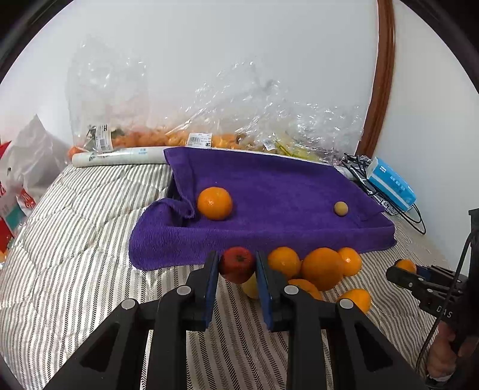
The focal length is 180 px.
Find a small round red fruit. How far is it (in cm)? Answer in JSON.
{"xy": [237, 264], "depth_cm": 10.8}
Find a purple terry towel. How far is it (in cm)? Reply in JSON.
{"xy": [269, 192], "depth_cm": 29.3}
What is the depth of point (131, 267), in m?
0.152
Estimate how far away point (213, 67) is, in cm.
35.5
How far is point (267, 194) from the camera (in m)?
0.285
